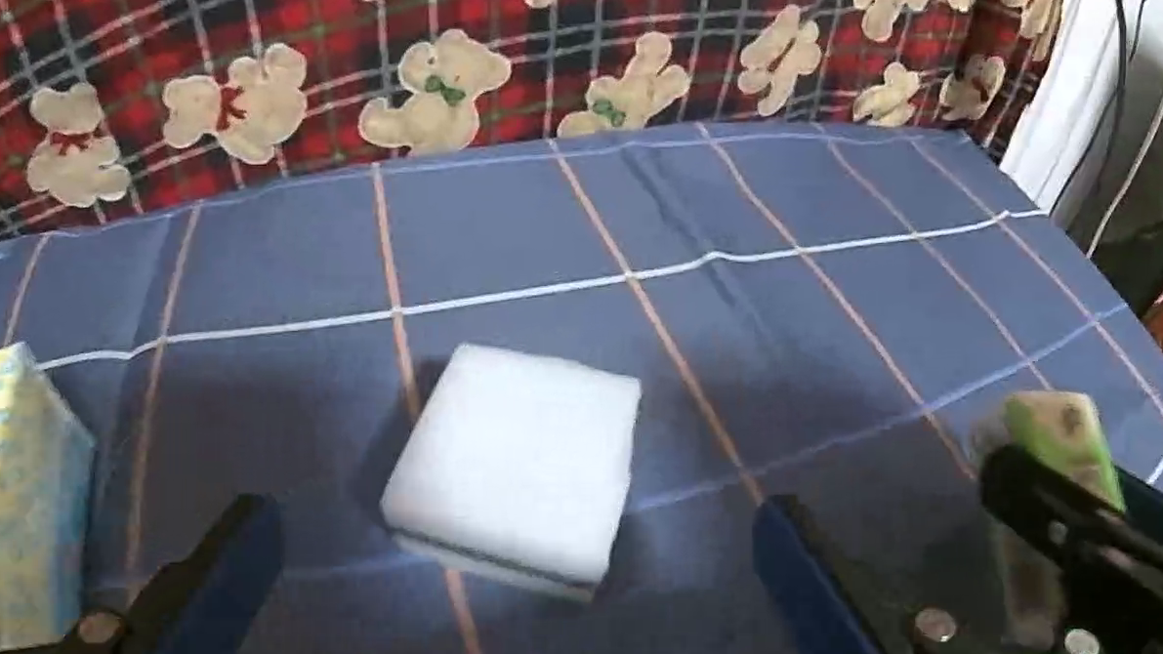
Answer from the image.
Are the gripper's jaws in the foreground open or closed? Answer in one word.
Open
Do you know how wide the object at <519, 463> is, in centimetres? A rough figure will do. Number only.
5
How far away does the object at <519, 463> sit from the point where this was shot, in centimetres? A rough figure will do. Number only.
14
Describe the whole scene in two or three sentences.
A white, block-shaped object sits on a blue cloth with orange and white lines, between the dark jaws of a gripper. Behind it is a red plaid fabric decorated with teddy bears. Part of a yellow and blue object shows at the left edge, and a blurry green and beige object is at the right.
